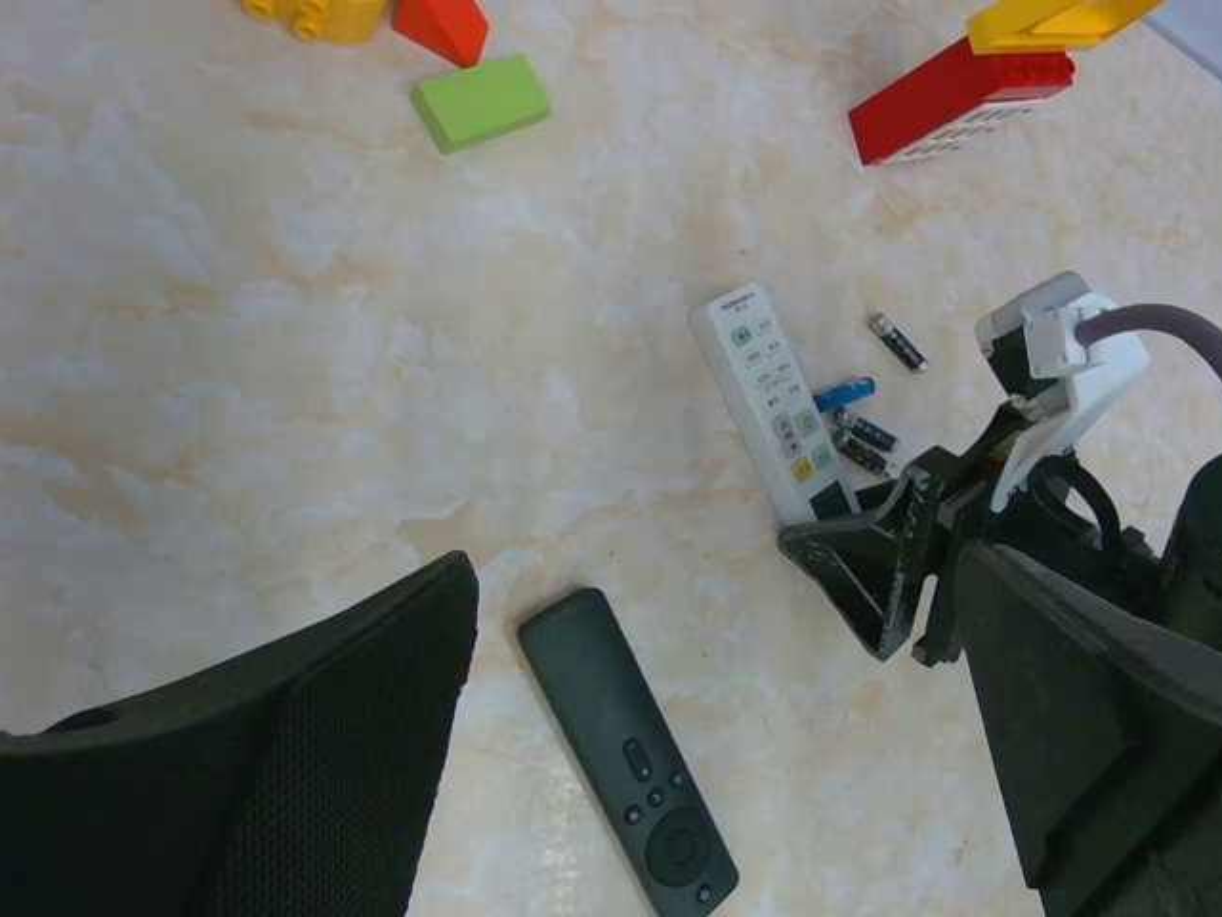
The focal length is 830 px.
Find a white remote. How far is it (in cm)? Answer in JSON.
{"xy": [739, 335], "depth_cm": 39.1}
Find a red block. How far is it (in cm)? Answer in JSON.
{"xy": [965, 81], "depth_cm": 40.6}
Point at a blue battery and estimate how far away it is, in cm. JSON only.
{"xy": [846, 392], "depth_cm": 43.1}
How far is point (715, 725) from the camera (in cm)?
37.8
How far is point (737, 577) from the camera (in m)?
0.393
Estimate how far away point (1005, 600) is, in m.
0.130
